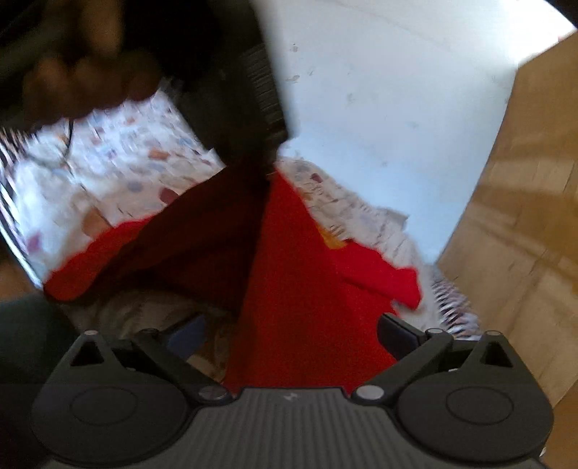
Checking: how far is the surface at (435, 140) from the surface at (155, 149)? Tell me briefly. Just about 1.55 m.
Say the depth of the surface at (396, 61). Tell me briefly. Somewhere near 1.32 m.
Between the surface at (408, 105) and the surface at (155, 149), which is at greater depth? Tell me briefly. I think the surface at (408, 105).
Please compare the surface at (138, 148) and the surface at (114, 434) and say which is nearer to the camera. Tell me briefly. The surface at (114, 434) is closer.
Say the depth of the surface at (486, 186). Tell me briefly. It's roughly 1.24 m from the lens.
Find the distance between the surface at (435, 140) and the camera. Tell me briefly. I'd estimate 1.41 m.
